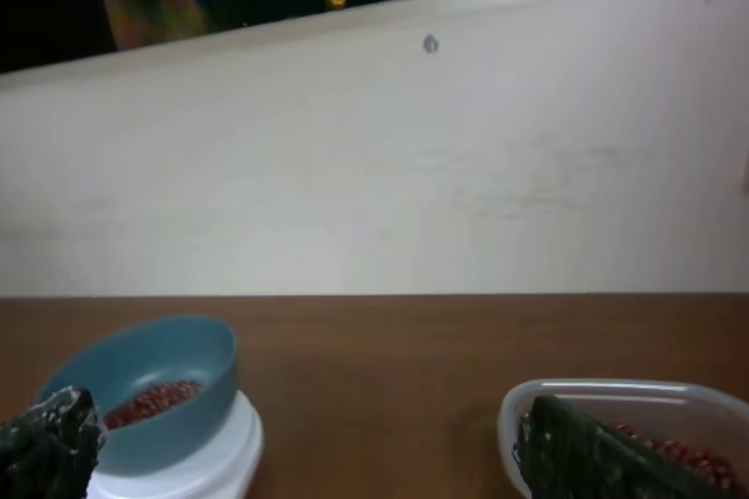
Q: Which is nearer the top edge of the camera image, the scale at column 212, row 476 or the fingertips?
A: The fingertips are nearer the top of the camera image than the scale at column 212, row 476.
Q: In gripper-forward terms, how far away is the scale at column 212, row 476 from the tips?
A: Still 17.5 centimetres.
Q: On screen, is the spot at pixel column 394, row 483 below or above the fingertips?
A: The spot at pixel column 394, row 483 appears below the fingertips in the picture.
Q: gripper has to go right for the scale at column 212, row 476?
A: no
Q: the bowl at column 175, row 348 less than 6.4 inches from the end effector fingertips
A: no
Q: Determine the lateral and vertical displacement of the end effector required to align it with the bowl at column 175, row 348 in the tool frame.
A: Move the gripper 14.6 centimetres to the left and 21.5 centimetres down.
